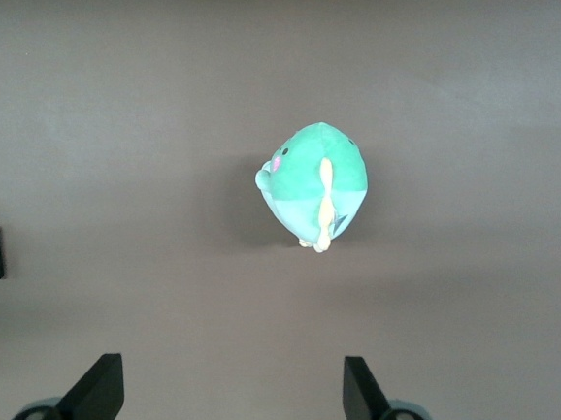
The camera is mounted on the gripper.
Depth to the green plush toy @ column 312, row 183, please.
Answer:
The depth is 14.5 inches.
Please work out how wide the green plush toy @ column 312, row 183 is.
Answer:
Close to 4.5 inches.
